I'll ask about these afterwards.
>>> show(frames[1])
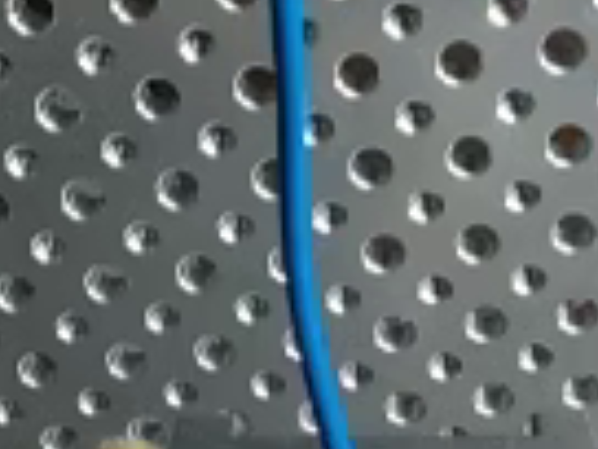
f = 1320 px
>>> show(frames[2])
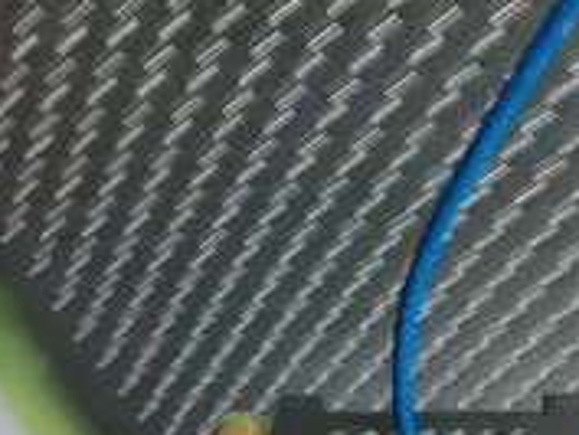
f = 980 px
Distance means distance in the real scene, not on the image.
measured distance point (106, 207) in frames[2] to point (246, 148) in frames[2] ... 7 cm
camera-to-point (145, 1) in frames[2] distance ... 33 cm
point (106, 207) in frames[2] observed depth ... 40 cm
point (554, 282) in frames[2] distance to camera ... 36 cm
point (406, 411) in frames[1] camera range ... 30 cm
